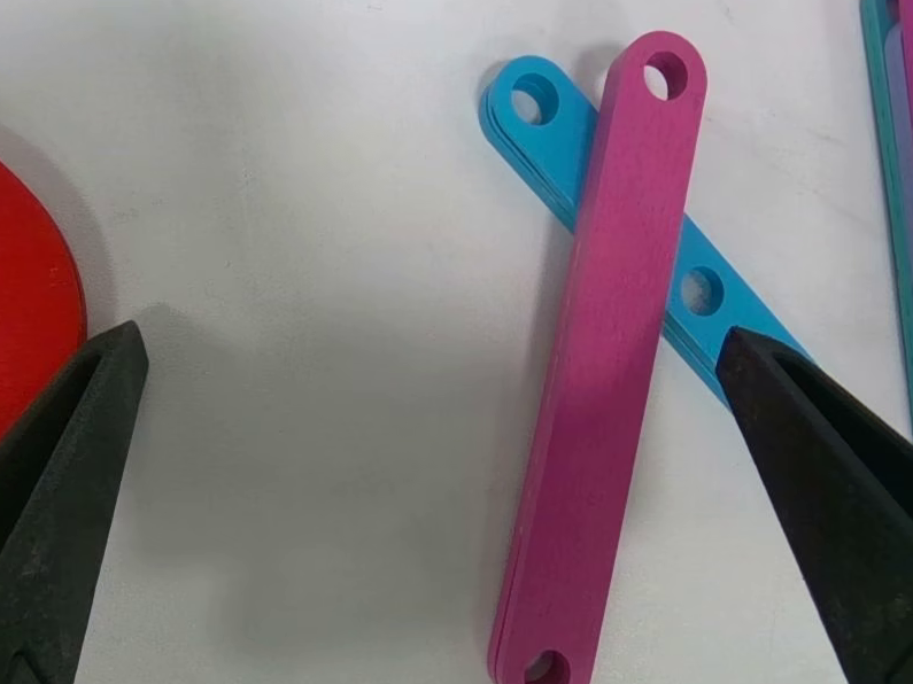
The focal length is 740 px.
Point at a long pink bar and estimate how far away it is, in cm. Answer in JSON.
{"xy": [596, 390], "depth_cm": 13.9}
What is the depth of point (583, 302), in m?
0.14
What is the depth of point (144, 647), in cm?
12.5
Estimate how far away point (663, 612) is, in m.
0.15
